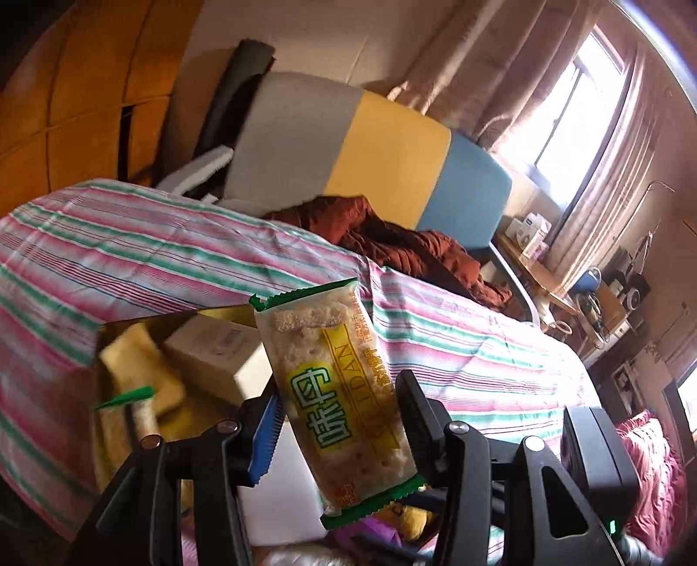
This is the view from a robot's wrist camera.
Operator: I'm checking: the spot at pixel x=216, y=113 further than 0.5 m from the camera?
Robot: yes
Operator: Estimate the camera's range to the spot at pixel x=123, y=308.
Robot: approx. 0.25 m
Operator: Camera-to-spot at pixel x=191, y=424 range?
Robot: approx. 0.20 m
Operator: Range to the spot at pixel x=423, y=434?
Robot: approx. 0.08 m
